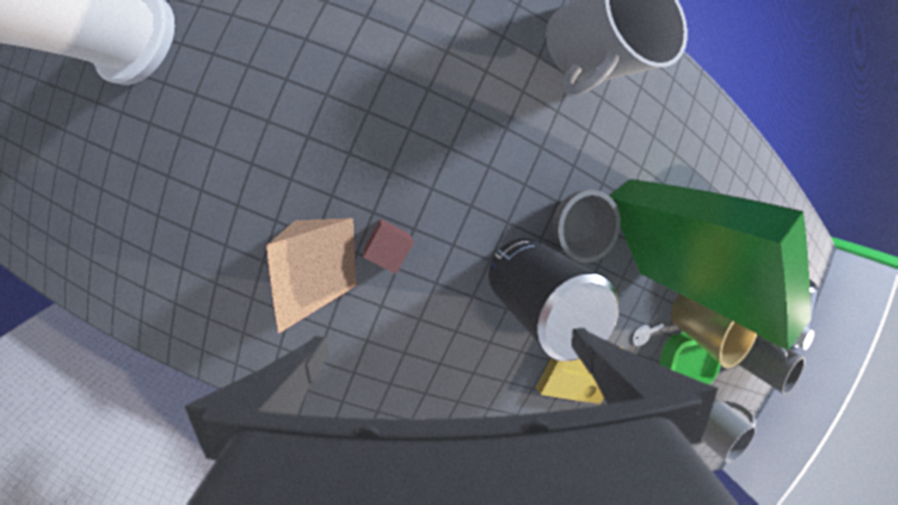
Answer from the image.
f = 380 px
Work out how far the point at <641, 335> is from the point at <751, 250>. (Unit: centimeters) 24.3 cm.
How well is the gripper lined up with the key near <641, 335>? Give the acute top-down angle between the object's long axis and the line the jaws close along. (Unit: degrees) 31°.
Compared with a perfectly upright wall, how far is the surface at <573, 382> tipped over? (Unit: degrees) 89°.
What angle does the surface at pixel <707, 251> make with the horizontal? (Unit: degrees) 90°.
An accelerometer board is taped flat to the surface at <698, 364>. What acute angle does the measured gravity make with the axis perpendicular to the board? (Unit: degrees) 0°.
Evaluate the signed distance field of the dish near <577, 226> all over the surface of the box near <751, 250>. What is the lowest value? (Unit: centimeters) 0.8 cm.
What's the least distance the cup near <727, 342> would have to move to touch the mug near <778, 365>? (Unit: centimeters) 12.5 cm.
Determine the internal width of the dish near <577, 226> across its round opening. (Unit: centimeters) 5.9 cm.
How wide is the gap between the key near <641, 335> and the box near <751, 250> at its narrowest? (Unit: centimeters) 6.8 cm.
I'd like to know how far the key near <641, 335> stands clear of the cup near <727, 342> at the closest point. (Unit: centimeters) 1.5 cm.
